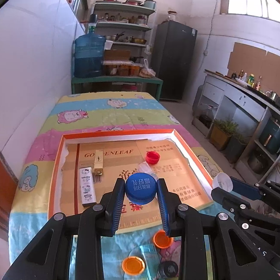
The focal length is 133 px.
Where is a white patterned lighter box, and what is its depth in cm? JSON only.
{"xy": [86, 186], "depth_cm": 21.0}
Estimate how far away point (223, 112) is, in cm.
125.3
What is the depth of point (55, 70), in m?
0.46
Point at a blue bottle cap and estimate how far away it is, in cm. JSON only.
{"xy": [141, 187], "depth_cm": 11.2}
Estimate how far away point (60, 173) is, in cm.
22.5
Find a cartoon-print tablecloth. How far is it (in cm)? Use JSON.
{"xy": [109, 112], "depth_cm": 46.7}
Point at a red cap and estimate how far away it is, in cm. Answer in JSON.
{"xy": [152, 157], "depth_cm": 30.0}
